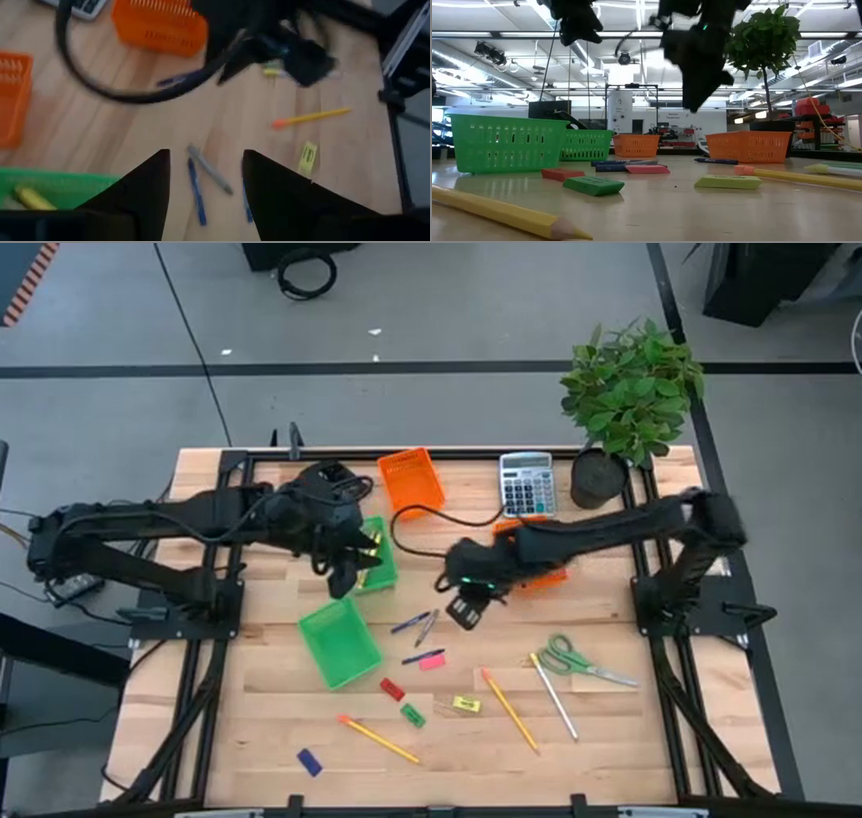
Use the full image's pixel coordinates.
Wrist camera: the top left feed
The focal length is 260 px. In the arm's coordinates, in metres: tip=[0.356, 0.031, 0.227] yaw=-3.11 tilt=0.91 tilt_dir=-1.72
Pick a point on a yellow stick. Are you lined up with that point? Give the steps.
Yellow stick: at (32, 198)
Spot straight below the gripper: (151, 234)
Error right in the picture: about -0.131 m
Error up in the picture: about 0.027 m
Picture right, in the arm's axes = (cos(yaw), sin(yaw)) = (cos(-3.11), sin(-3.11)) = (-1.000, -0.032)
Picture up, in the arm's axes = (-sin(yaw), cos(yaw)) = (0.032, -1.000)
Move = error right * picture right + error up * picture up = -0.131 * (-1.000, -0.032) + 0.027 * (0.032, -1.000) = (0.132, -0.023) m
Target = tip + move = (0.356, 0.031) + (0.132, -0.023) = (0.488, 0.008) m
Length of the move = sqrt(0.132^2 + (-0.023)^2) = 0.134 m
Lined up (within 0.02 m)? 0.134 >= 0.02, so no
